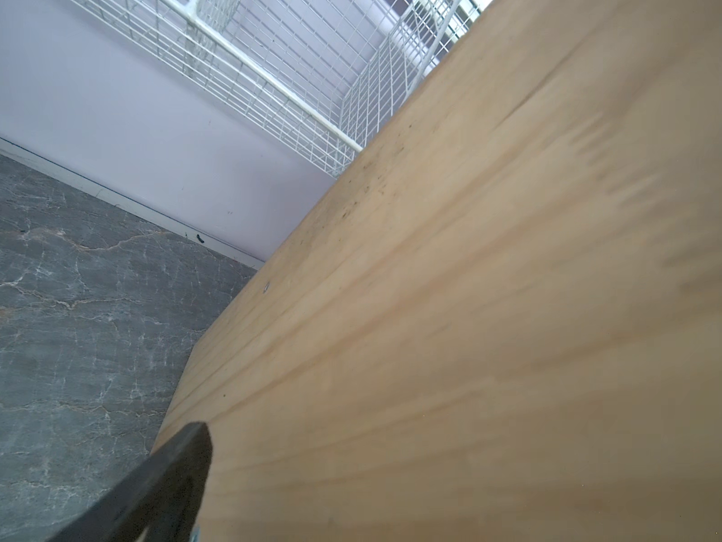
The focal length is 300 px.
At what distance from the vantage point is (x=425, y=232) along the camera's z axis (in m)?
0.081

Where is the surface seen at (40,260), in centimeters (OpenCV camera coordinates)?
(-32.9, -1.0, 29.7)

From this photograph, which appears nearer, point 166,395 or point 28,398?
point 28,398

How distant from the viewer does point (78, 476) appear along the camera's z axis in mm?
251

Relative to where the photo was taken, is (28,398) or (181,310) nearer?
(28,398)

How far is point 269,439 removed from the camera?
4.28 inches

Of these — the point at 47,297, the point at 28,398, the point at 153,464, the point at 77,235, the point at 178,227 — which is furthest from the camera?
the point at 178,227

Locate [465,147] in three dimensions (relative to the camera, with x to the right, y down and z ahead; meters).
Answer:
(0.028, -0.031, 0.082)

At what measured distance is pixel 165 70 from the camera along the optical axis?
0.974 feet

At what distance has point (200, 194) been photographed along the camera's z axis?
40.8 cm

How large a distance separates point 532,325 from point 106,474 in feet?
1.208

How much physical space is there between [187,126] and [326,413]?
36.7 centimetres

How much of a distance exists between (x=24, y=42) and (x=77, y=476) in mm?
372

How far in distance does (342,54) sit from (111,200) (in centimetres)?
32.8

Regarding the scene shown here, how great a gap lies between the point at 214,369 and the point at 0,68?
1.179ft

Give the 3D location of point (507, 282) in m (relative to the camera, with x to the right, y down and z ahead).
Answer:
(0.026, 0.002, 0.057)

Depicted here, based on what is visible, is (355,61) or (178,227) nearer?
(355,61)

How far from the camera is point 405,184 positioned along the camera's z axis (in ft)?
0.331

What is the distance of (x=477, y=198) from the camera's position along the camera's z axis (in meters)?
0.071

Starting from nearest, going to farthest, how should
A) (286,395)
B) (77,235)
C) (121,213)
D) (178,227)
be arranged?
(286,395), (77,235), (121,213), (178,227)

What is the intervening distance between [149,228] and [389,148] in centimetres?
38.7

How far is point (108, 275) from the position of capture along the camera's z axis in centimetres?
33.2

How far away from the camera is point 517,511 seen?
46 mm
